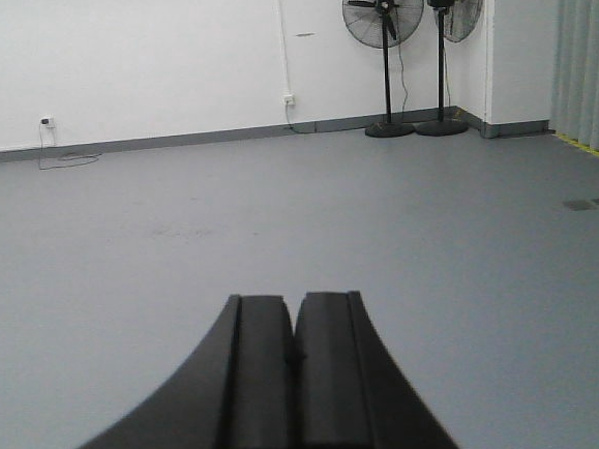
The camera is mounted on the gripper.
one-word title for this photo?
Emptiness
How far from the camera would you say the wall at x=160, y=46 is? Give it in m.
3.9 metres.
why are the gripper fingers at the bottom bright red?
They aren't red, they're black.
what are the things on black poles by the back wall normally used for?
moving air to cool people
